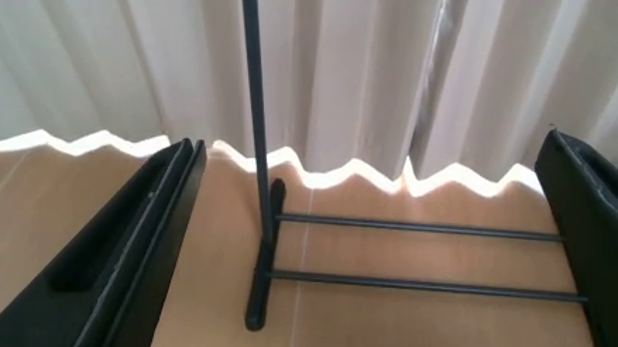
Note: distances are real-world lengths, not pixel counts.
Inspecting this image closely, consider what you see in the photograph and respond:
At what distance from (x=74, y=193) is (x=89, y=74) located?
323mm

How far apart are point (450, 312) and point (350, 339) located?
0.766 feet

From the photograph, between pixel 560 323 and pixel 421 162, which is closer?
pixel 560 323

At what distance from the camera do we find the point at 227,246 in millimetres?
1142

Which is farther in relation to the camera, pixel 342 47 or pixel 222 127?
pixel 222 127

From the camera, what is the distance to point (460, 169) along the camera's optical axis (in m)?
1.271

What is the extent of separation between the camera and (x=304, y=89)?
1078 mm

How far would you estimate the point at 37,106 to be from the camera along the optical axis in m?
1.270

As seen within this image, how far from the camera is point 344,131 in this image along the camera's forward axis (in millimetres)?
1189

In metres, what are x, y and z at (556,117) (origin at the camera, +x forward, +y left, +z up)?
(1.099, -0.612, 0.138)

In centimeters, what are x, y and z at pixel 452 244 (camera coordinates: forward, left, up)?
(113.5, -36.0, -17.7)

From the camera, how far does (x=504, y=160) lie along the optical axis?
1.175 m

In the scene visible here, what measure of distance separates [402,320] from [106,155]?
94.5 centimetres

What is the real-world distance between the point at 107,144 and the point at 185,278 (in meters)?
0.532

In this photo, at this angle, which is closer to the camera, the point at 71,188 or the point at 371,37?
the point at 371,37

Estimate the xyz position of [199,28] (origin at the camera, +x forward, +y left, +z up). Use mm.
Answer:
(1028, 236, 319)

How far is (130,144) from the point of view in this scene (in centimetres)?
136.1

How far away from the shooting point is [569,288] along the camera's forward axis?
103.9 cm

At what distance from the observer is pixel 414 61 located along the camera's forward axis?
0.977 m

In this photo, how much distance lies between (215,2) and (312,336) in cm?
72.7

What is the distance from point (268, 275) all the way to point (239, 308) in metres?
0.094
